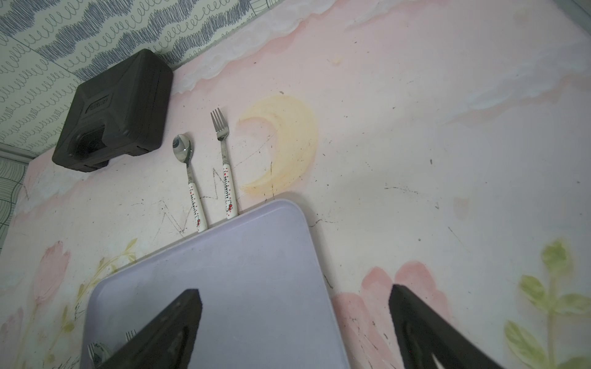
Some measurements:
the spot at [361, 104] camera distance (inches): 11
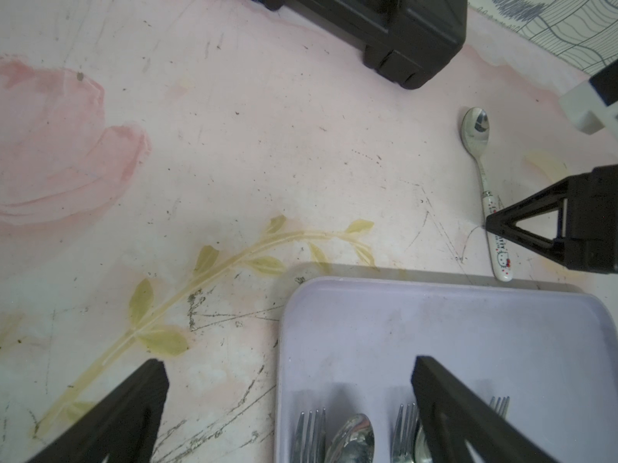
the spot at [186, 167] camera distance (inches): 7
